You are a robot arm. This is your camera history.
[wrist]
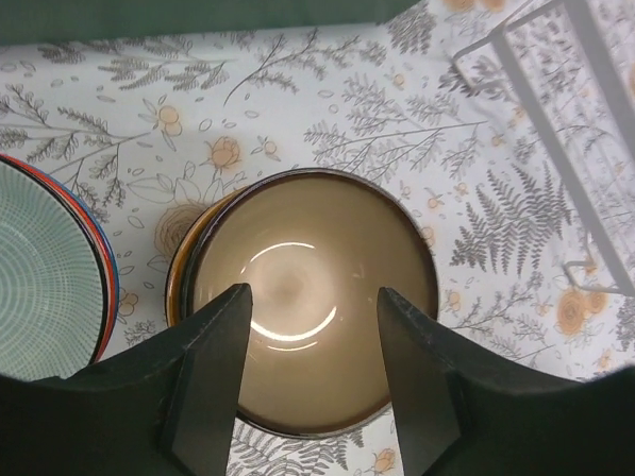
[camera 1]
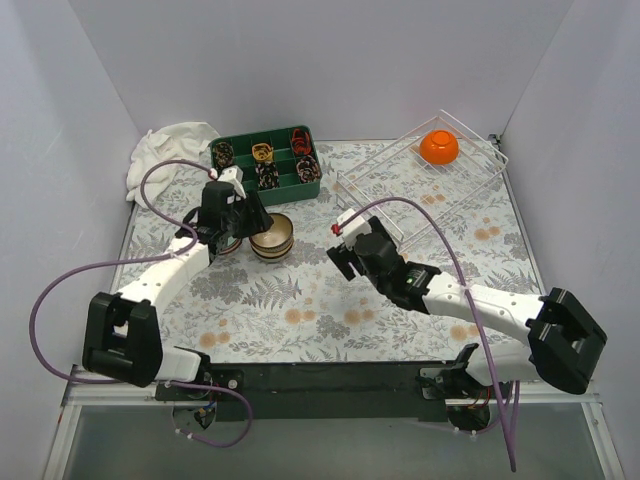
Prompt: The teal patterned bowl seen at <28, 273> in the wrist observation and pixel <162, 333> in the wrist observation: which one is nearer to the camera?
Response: Pixel <162, 333> in the wrist observation

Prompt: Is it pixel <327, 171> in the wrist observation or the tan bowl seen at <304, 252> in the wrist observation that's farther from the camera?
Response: The tan bowl seen at <304, 252> in the wrist observation

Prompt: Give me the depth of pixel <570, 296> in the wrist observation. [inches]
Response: 15.8 in

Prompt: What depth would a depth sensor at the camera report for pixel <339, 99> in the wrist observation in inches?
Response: 11.5 in

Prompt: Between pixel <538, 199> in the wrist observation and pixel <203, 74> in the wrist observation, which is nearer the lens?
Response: Pixel <203, 74> in the wrist observation

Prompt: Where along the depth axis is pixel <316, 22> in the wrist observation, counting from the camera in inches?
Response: 10.8 in

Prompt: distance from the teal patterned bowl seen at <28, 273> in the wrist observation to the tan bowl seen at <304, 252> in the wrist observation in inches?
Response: 4.9 in

